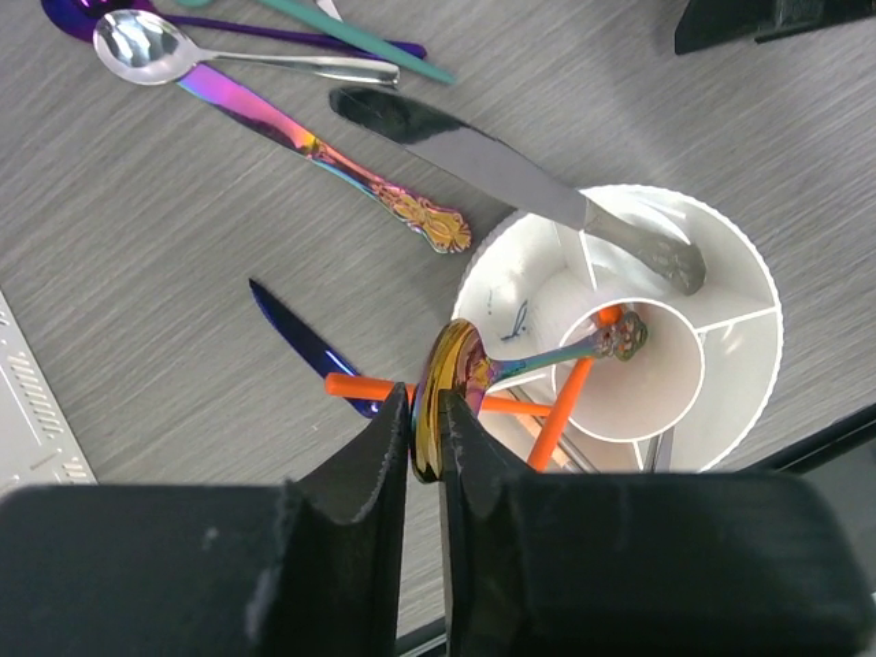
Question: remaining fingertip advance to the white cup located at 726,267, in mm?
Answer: 100 mm

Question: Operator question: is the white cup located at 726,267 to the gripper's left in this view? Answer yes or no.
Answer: No

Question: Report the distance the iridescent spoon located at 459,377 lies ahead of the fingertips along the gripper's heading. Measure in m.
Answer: 0.006 m

